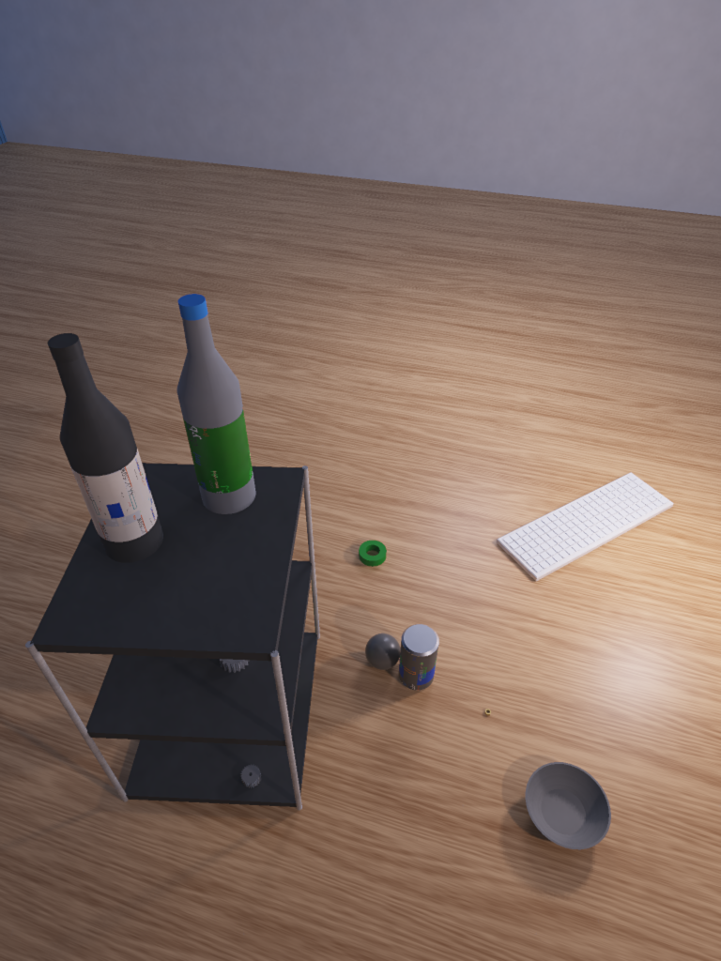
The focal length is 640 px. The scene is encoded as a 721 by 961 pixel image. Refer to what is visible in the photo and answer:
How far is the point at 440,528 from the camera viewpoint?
1475 millimetres

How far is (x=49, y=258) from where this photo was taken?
2562mm

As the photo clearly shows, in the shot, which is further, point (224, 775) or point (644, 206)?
point (644, 206)

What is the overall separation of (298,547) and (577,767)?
2.314 feet

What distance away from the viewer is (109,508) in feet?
2.477

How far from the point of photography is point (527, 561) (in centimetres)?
138.1

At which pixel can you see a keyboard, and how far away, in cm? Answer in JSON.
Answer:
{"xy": [583, 526], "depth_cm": 145.9}

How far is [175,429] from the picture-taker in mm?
1748

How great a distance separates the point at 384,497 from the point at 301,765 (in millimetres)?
671

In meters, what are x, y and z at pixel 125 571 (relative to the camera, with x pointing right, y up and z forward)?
(-0.299, -0.115, 0.812)

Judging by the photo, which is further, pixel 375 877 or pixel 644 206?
pixel 644 206

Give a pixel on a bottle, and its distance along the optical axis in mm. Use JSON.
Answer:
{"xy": [213, 416], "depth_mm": 774}

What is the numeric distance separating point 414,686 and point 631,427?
1.020 m

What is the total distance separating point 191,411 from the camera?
2.534 feet

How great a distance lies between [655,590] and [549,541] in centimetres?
23.5

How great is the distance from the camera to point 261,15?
115.79 inches

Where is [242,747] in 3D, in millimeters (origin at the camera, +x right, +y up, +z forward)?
(-199, -452, 1081)

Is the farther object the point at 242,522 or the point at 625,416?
the point at 625,416

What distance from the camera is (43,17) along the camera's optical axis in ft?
10.630
